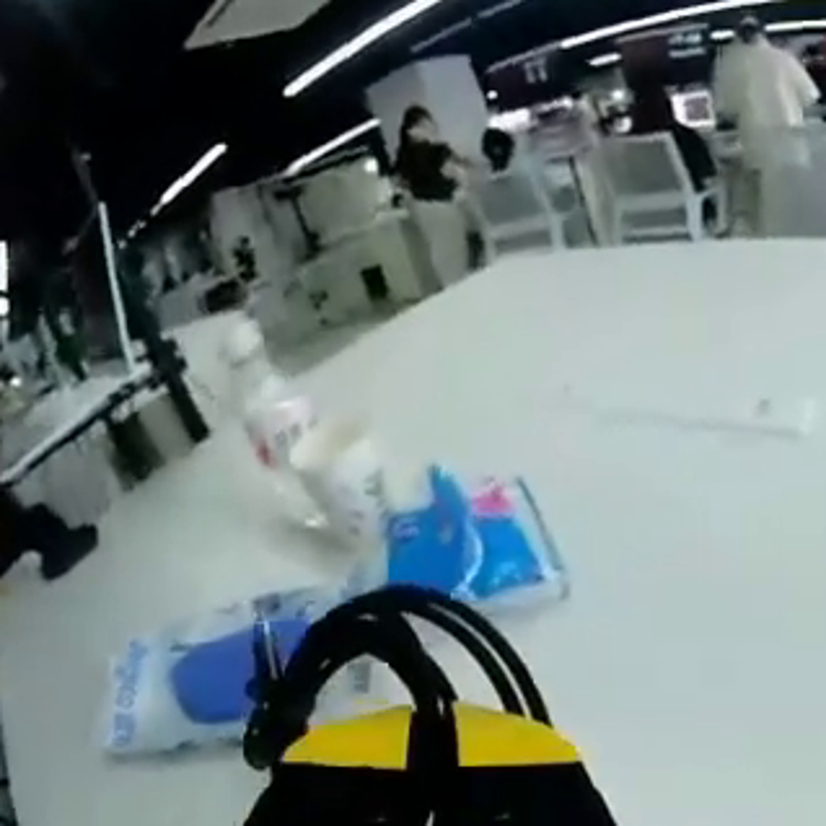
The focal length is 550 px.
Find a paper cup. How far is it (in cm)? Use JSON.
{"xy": [332, 462], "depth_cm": 37.5}
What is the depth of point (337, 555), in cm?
42.1
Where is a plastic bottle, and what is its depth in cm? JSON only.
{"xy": [275, 413], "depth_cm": 41.7}
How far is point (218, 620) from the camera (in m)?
0.378
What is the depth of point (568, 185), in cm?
313.5
